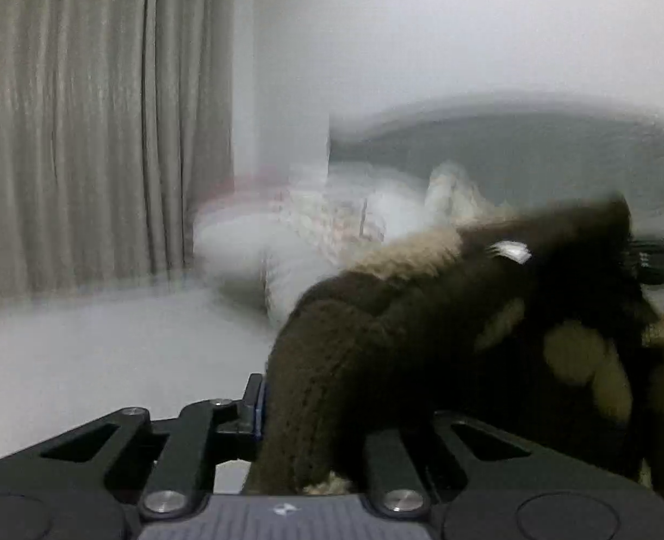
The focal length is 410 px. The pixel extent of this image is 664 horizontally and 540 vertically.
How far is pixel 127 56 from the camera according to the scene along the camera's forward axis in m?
2.015

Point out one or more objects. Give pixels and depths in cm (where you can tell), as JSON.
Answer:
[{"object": "brown knit sweater", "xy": [430, 347]}, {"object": "grey headboard", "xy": [512, 151], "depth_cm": 114.8}, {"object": "small white label", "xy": [512, 252]}, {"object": "grey bed", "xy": [77, 347], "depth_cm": 78.7}]

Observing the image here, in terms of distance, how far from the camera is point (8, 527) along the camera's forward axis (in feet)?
0.121

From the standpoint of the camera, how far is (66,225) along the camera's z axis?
206.1 centimetres

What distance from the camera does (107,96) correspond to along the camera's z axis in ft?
6.632

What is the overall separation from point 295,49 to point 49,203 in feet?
5.770

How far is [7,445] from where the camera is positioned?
1.478 feet

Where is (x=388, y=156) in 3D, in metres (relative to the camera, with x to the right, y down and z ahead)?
(0.233, -0.460, 1.602)

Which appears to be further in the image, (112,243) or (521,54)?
(112,243)

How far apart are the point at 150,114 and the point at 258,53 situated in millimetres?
883

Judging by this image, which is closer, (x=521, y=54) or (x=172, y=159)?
(x=521, y=54)

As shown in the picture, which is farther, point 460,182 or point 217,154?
point 217,154

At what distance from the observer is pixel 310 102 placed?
2.181m

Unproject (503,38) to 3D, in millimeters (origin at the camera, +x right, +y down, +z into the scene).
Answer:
(642, -835, 1207)

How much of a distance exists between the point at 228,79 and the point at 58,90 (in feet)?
3.693

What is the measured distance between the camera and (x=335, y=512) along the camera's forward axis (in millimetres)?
57

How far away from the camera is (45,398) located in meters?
0.588

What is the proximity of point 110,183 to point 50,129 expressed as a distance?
0.527 m
